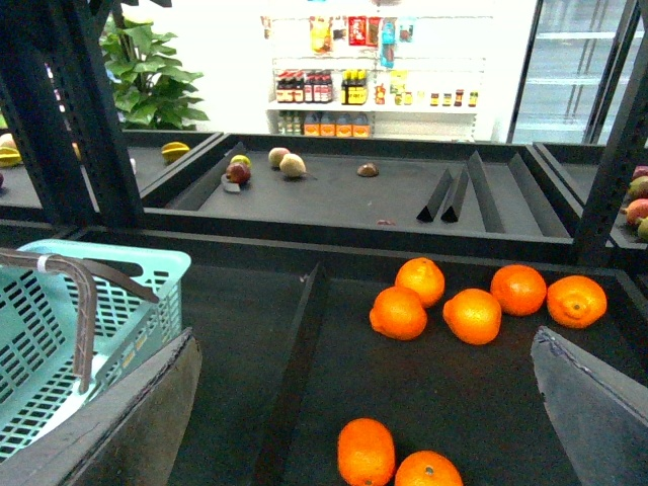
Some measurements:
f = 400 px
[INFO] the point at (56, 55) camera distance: 755 millimetres
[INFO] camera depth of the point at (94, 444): 64 millimetres
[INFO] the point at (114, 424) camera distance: 68 millimetres
